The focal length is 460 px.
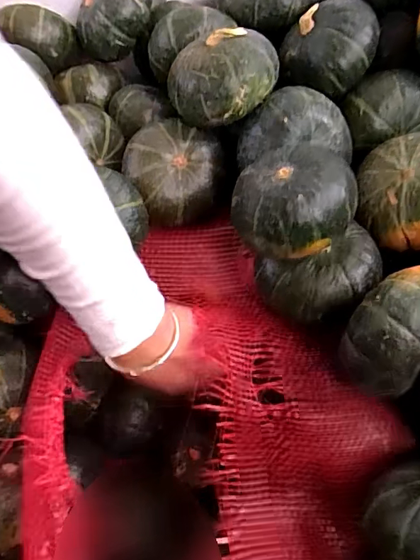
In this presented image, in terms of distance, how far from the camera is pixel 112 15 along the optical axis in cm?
48.5

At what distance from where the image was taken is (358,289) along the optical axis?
354 millimetres

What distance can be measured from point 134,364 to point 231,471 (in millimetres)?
112

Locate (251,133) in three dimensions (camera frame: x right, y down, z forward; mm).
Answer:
(35, -124, 394)

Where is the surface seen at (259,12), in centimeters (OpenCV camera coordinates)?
(5.0, -27.0, 46.7)

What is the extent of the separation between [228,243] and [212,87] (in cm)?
13.8

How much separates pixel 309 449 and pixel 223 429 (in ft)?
0.227

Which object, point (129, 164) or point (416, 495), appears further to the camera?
point (129, 164)

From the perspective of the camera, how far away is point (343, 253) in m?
0.362

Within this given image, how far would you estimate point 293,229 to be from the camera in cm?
31.4

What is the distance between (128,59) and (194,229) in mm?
235

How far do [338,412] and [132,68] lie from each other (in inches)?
17.16

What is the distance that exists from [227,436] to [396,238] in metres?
0.209

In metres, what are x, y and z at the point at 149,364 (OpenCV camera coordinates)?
(-0.047, 0.065, 0.356)

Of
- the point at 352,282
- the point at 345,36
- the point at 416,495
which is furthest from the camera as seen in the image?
the point at 345,36

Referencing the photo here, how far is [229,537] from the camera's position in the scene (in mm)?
342

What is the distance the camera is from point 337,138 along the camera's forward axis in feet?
1.290

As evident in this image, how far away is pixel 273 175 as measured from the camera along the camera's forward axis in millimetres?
333

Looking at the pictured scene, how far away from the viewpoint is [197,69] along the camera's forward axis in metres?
0.386

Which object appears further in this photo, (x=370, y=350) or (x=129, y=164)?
(x=129, y=164)

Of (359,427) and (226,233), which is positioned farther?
(226,233)

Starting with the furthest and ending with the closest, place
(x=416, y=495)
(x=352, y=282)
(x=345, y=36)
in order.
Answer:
(x=345, y=36) > (x=352, y=282) > (x=416, y=495)

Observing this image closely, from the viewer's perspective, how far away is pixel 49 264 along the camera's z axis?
0.278 metres
